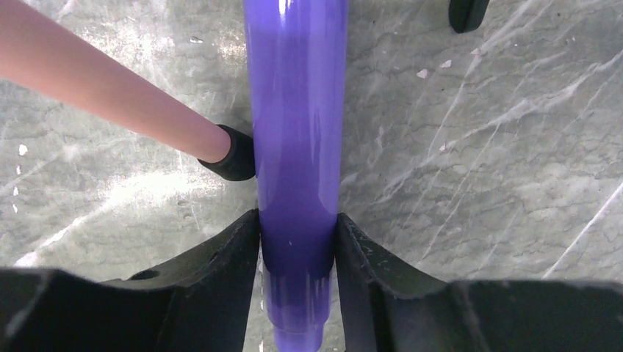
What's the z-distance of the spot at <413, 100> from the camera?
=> 5.5 inches
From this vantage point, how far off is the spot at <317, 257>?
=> 5.1 inches
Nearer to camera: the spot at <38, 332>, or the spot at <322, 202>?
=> The spot at <38, 332>
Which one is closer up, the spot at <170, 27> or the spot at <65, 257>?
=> The spot at <170, 27>
